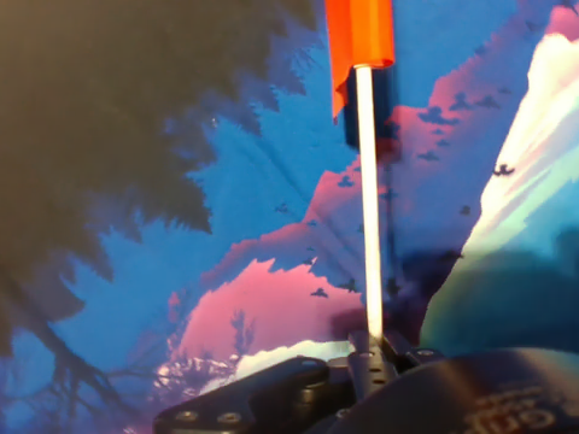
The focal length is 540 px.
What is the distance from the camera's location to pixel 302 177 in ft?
1.435

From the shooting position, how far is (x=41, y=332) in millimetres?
450

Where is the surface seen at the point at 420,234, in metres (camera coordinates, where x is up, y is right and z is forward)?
(-0.014, 0.105, 0.438)

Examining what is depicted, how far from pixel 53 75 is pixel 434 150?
1.018 feet

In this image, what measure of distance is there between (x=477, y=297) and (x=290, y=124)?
0.204m

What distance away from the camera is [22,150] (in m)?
0.442

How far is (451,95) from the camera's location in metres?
0.433

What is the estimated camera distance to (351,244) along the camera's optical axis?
1.440ft

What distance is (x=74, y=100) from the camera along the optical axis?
43.9 cm

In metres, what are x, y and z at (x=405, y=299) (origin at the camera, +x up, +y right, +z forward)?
(-0.067, 0.094, 0.441)

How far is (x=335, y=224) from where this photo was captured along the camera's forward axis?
17.27 inches

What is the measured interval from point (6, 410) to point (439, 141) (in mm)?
419

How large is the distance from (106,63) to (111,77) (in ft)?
0.039

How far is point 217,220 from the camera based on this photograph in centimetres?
44.1

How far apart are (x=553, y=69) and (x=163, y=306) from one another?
1.190ft

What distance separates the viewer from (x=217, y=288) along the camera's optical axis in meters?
0.443

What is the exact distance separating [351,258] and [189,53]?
0.685ft

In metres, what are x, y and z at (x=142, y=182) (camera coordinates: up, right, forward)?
(0.028, -0.119, 0.441)
